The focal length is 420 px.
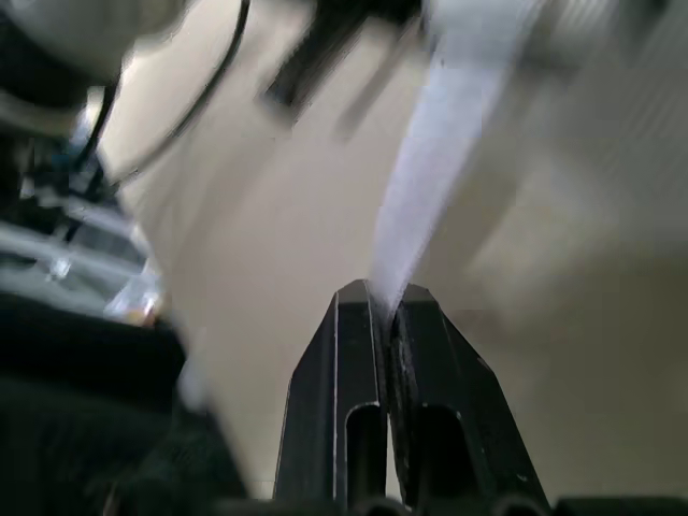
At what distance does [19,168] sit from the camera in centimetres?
23.5

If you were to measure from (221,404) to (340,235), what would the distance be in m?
0.078

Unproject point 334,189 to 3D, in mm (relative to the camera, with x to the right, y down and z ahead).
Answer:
(-4, -26, 158)

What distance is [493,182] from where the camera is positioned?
0.376 ft

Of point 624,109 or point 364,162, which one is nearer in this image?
point 624,109

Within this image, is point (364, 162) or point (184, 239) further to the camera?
point (184, 239)

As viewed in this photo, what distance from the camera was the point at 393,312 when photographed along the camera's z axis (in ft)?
0.299

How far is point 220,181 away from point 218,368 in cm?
9.8

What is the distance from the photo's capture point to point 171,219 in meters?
0.235

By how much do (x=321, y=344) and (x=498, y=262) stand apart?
0.186 feet

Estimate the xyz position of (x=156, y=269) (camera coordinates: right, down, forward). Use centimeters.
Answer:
(-10.2, 0.5, 22.6)

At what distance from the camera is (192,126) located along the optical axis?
25.8cm

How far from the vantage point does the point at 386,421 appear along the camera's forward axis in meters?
0.066

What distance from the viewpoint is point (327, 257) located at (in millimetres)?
149

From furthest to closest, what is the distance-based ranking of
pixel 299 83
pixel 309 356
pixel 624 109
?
1. pixel 299 83
2. pixel 624 109
3. pixel 309 356

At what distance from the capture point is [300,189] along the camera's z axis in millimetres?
172

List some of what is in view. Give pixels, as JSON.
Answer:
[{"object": "strap", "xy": [441, 161]}]

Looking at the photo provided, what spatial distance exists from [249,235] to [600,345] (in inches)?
5.41
